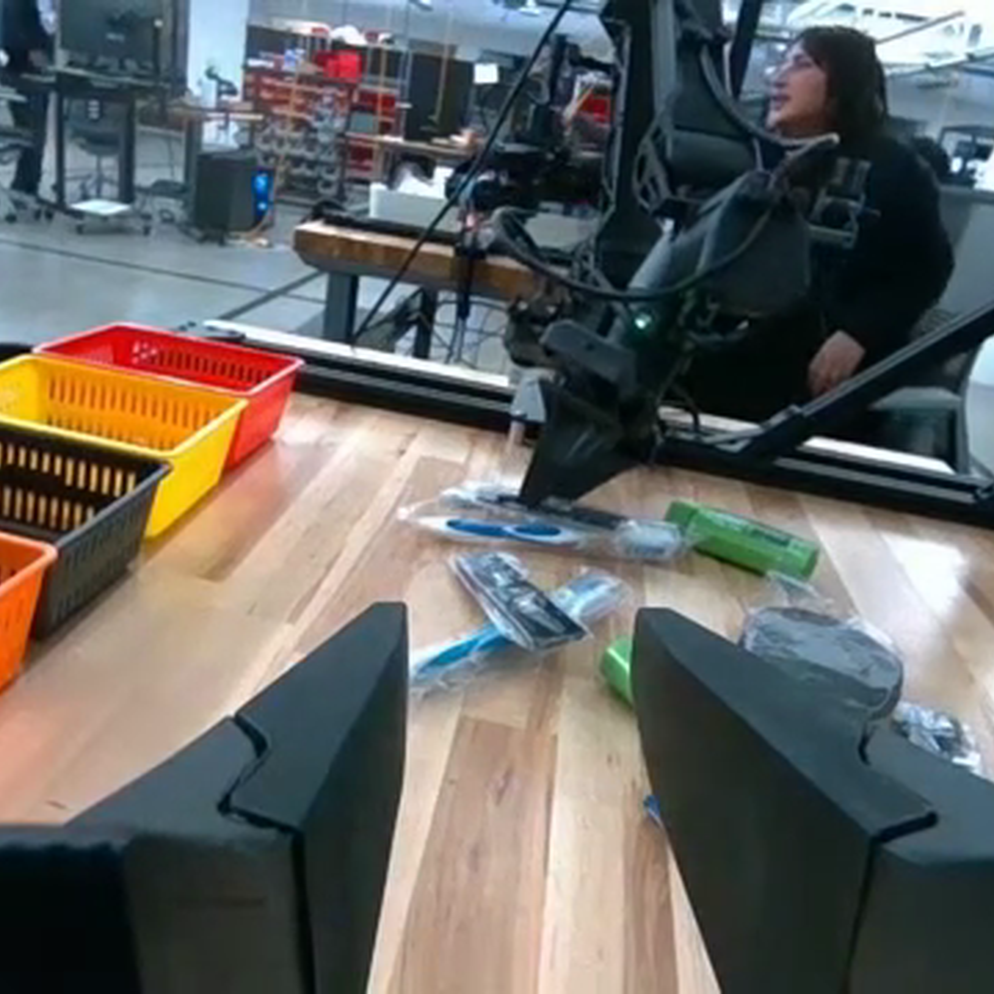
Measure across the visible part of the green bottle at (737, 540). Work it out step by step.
Real size ≈ 10.1 cm
Edges: (666, 517), (815, 566)
Apparent size = √((815 − 666)² + (566 − 517)²) = 157 px
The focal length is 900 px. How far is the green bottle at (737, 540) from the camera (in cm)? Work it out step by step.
Distance from the camera = focal length × real size ÷ apparent size = 900 × 10.1 ÷ 157 = 57.9 cm
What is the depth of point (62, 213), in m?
4.565
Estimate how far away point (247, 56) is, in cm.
387.7
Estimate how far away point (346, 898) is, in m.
0.073
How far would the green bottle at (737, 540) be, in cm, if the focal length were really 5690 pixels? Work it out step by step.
Distance from the camera = focal length × real size ÷ apparent size = 5690 × 10.1 ÷ 157 = 366.0 cm
